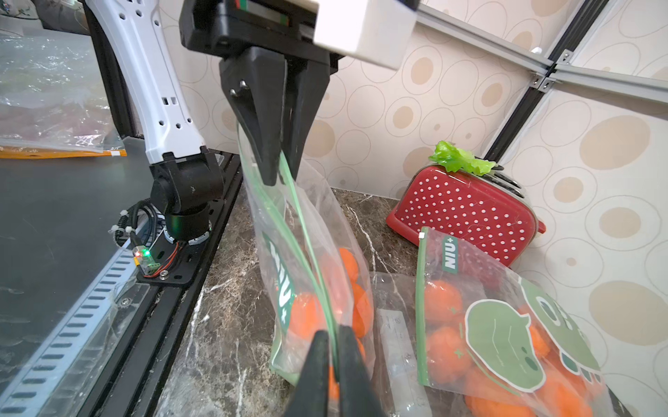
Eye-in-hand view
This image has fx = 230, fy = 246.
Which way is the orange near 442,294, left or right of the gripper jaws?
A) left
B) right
B) right
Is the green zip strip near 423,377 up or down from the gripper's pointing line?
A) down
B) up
A) down
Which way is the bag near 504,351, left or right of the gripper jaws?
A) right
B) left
A) right
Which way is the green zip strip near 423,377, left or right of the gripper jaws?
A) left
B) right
B) right
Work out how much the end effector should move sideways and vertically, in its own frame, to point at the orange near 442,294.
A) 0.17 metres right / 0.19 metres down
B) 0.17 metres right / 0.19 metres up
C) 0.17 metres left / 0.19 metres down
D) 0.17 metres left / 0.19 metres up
A) 0.17 metres right / 0.19 metres down
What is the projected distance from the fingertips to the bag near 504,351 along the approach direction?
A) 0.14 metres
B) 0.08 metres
A) 0.14 metres
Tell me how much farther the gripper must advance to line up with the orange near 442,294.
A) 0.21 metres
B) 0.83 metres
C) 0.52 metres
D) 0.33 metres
A) 0.21 metres
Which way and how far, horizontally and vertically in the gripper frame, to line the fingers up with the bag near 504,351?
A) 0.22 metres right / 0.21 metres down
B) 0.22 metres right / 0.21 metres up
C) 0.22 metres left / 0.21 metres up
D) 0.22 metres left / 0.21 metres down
A) 0.22 metres right / 0.21 metres down
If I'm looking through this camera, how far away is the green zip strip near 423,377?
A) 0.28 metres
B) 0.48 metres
A) 0.28 metres
